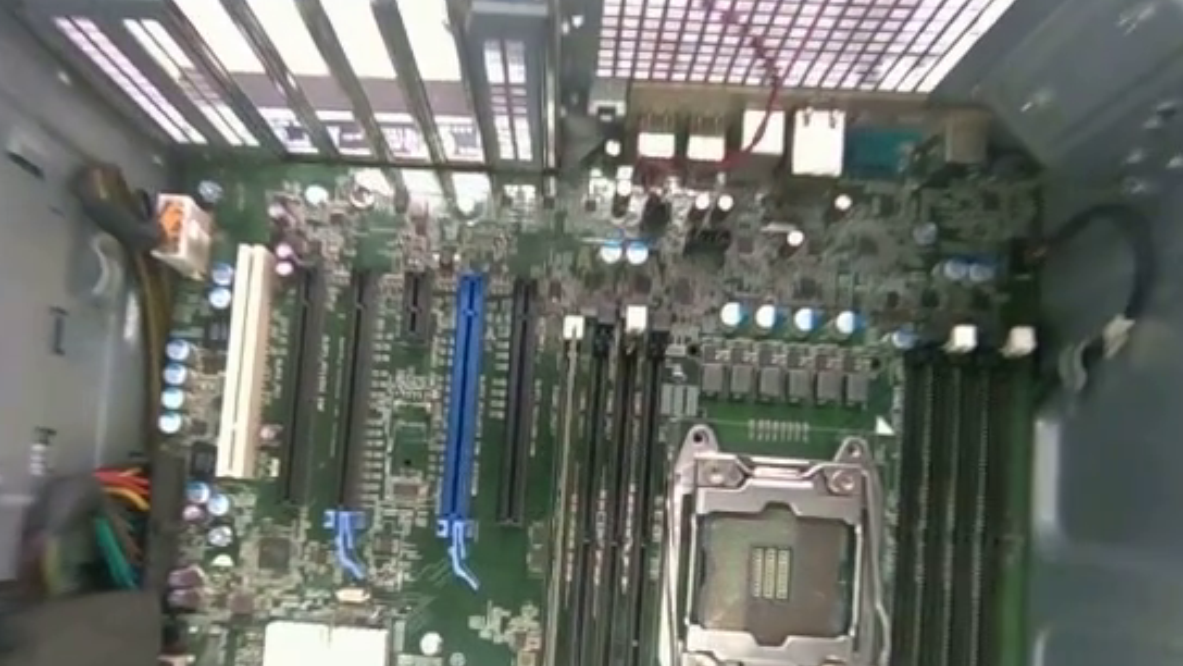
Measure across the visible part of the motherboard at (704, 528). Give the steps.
True span ≈ 30.4 cm
Endpoints: (183, 518), (1022, 535)
Span in the image = sqrt((1022 - 183)^2 + (535 - 518)^2) = 839 px
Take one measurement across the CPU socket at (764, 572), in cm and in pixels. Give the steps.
True span ≈ 7.7 cm
Endpoints: (663, 566), (880, 580)
Span in the image = sqrt((880 - 663)^2 + (580 - 566)^2) = 217 px
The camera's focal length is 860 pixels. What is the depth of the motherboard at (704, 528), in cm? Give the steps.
Depth = focal length * true span / span in the image = 860 * 30.4 / 839 = 31.2 cm
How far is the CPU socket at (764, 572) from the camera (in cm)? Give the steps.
Depth = focal length * true span / span in the image = 860 * 7.7 / 217 = 30.5 cm
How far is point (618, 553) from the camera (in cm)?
31.1
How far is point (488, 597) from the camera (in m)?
0.31
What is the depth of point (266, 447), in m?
0.32
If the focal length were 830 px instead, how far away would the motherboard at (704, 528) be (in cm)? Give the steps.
Depth = focal length * true span / span in the image = 830 * 30.4 / 839 = 30.1 cm
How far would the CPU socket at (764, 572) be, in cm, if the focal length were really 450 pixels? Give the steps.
Depth = focal length * true span / span in the image = 450 * 7.7 / 217 = 16.0 cm
